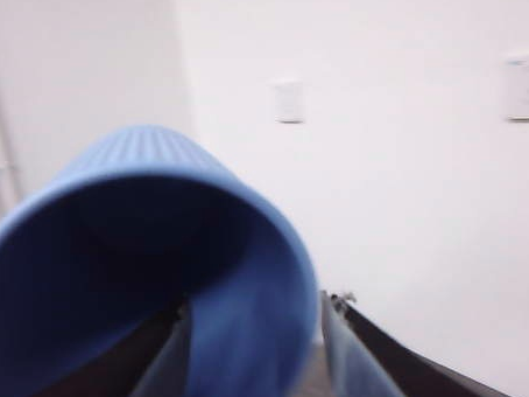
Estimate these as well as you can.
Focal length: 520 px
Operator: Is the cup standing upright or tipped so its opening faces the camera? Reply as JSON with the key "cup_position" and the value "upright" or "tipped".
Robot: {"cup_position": "tipped"}
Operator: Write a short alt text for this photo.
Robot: A blue cup held close to the camera by a gripper, with a plain white wall behind it.
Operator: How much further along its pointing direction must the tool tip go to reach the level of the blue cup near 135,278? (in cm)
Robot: Approx. 4.9 cm.
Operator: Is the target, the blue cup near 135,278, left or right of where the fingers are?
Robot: Pretty sure it's left.
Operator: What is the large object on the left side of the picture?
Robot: A blue cup
